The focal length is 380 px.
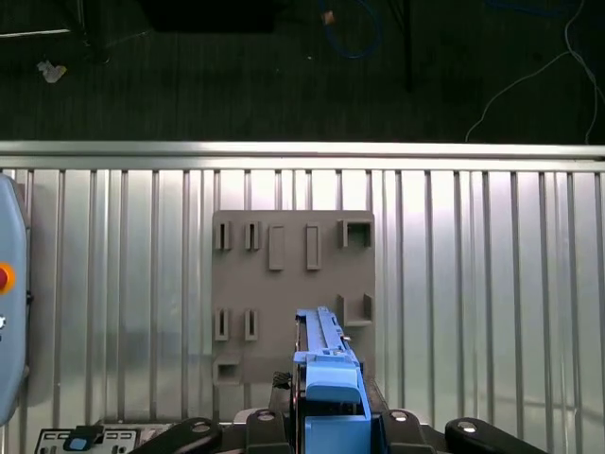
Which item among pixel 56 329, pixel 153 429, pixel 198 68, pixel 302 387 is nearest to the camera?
pixel 302 387

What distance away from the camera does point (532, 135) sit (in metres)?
1.369

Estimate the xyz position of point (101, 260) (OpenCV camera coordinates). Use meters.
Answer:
(-0.256, 0.037, 0.473)

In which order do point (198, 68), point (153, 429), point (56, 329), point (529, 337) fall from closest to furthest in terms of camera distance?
point (153, 429)
point (56, 329)
point (529, 337)
point (198, 68)

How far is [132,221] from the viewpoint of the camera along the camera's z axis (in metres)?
0.477

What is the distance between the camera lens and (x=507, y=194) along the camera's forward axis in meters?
0.504

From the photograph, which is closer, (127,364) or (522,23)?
(127,364)

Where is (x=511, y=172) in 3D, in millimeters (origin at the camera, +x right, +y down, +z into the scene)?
(285, -81, 506)

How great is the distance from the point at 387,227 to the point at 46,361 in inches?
18.35

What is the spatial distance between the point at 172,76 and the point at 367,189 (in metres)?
1.098

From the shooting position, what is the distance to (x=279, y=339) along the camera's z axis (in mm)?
471

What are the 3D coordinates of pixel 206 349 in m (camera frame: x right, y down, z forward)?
(-0.122, 0.150, 0.475)

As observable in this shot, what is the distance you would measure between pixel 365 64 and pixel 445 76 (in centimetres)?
29.9

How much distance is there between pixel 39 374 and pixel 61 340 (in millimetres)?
50

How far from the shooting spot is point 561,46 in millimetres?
1390

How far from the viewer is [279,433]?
0.325 feet

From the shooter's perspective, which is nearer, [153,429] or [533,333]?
[153,429]

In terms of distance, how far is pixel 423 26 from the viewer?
1.356m

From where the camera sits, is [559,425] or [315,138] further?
[315,138]

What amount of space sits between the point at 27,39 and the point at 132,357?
4.093 ft

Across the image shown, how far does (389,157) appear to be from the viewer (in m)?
0.501

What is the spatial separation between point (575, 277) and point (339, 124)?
0.968 m

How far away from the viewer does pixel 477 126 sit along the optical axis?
1.357 m
